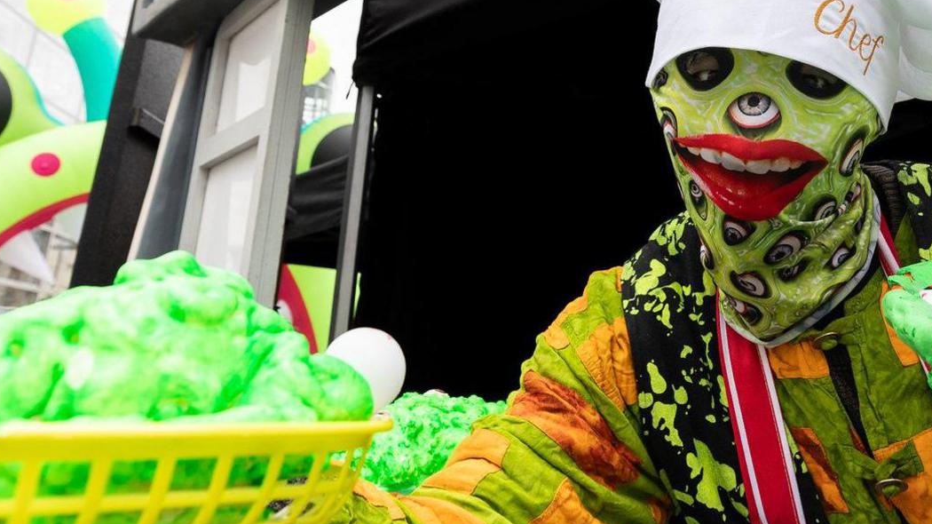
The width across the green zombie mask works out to 16.6 cm.
